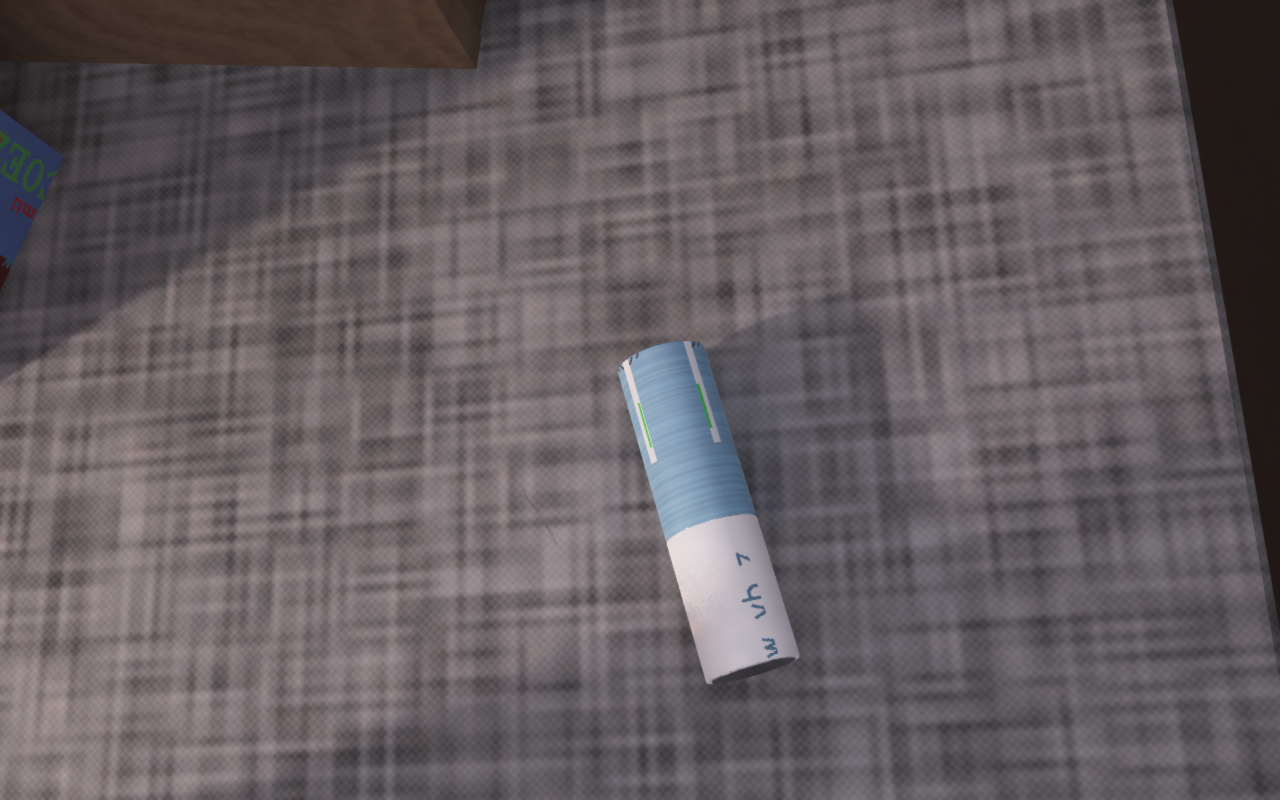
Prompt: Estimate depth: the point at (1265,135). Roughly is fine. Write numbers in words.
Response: sixty-three centimetres

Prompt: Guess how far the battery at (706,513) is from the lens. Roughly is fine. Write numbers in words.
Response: twenty-five centimetres

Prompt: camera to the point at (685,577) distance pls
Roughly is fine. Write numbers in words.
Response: twenty-five centimetres

